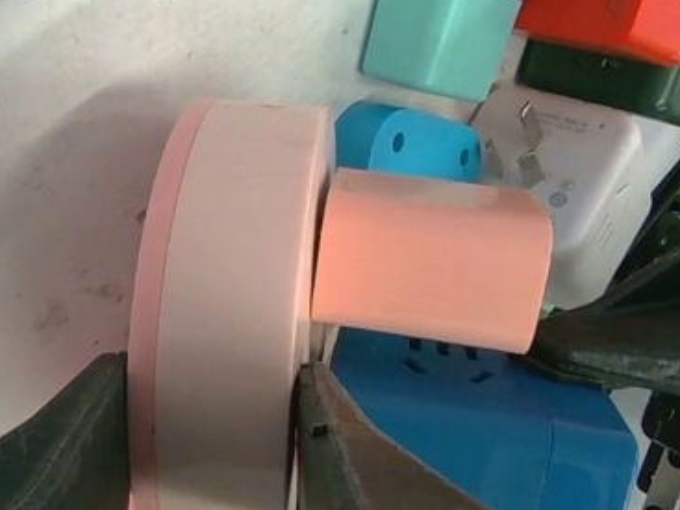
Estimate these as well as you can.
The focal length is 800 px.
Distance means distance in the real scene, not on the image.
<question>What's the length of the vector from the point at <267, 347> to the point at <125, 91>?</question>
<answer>From the point at <267, 347> to the point at <125, 91> it is 7.8 cm.</answer>
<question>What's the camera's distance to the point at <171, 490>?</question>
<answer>The photo places the point at <171, 490> at a depth of 13.7 cm.</answer>
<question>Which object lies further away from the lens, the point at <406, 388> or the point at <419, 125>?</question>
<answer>Of the two, the point at <406, 388> and the point at <419, 125>, the farther is the point at <419, 125>.</answer>
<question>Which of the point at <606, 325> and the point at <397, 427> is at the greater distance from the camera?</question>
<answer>Of the point at <606, 325> and the point at <397, 427>, the camera is farther from the point at <606, 325>.</answer>
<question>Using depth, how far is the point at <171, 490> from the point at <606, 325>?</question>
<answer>The real-world distance between the point at <171, 490> and the point at <606, 325> is approximately 10.7 cm.</answer>
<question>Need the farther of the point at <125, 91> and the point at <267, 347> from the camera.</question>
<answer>Ranking the point at <125, 91> and the point at <267, 347> by depth, the farther comes out as the point at <125, 91>.</answer>
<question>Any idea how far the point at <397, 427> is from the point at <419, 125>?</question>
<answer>Taking depth into account, the point at <397, 427> and the point at <419, 125> are 11.2 cm apart.</answer>
